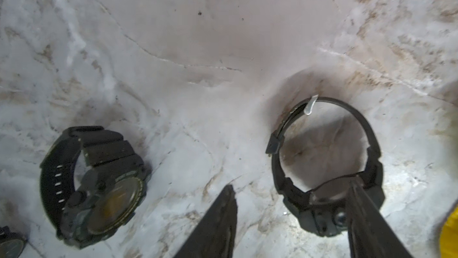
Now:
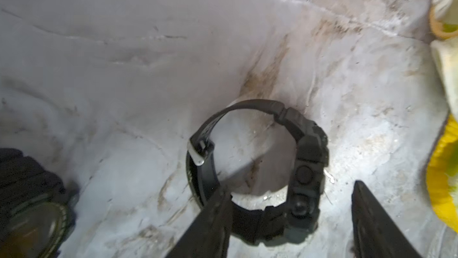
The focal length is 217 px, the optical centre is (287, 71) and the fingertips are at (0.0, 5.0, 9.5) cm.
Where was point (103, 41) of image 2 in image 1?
[183, 65]
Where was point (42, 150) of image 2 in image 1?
[133, 136]
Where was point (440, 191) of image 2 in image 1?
[451, 254]
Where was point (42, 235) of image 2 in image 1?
[127, 199]
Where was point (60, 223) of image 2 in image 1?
[138, 193]
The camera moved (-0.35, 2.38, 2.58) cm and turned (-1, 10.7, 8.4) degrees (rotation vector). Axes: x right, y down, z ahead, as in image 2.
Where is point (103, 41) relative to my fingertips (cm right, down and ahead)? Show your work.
Match in image 1: (183, 65)
Lens distortion: small
Without the rotation = (183, 65) rotated by (1, -10.7, -8.4) degrees = (128, 81)
Shift in y = 81 - 41 = 40 px
Pixels from centre = 81 - 71 = 10 px
Depth = (focal length · move down - pixels from centre · move ahead) / shift = (217 · 2.38 - 10 · 2.58) / 40 = (516.46 - 25.8) / 40 = 490.66 / 40 = 12.3 cm
Right of the camera = (x - centre x) · depth / focal length = (103 - 287) · 12.3 / 217 = -10.4 cm
Down from the camera = (y - centre y) · depth / focal length = (41 - 71) · 12.3 / 217 = -1.7 cm
From the fingertips = (right, down, depth) - fingertips = (-10.4, -1.7, 12.3) - (0.0, 5.0, 9.5) = (-10.4, -6.7, 2.8) cm
Between the fingers? no
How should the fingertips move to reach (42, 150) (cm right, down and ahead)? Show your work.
Match in image 1: (133, 136)
Lens distortion: small
Without the rotation = (133, 136) rotated by (1, -10.7, -8.4) degrees = (77, 171)
Shift in x = 77 - 42 = 35 px
Pixels from centre = 77 - 287 = -210 px
Depth = (focal length · move right - pixels from centre · move ahead) / shift = (217 · (-0.35) - (-210) · 2.58) / 35 = (-75.95 - (-541.8)) / 35 = 465.85 / 35 = 13.3 cm
Right of the camera ≈ -15.0 cm
Down from the camera ≈ 4.5 cm
From the fingertips = (right, down, depth) - fingertips = (-15.0, 4.5, 13.3) - (0.0, 5.0, 9.5) = (-15.0, -0.5, 3.8) cm
Between the fingers? no
